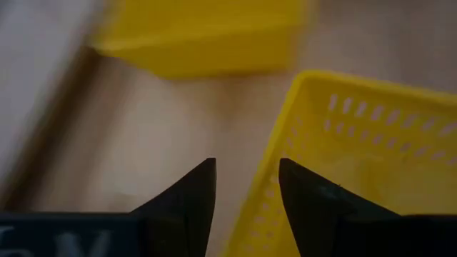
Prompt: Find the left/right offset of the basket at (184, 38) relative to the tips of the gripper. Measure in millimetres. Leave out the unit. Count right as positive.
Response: -42

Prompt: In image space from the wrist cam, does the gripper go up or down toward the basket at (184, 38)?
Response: up

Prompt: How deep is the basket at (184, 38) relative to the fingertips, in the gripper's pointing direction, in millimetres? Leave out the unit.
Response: 73

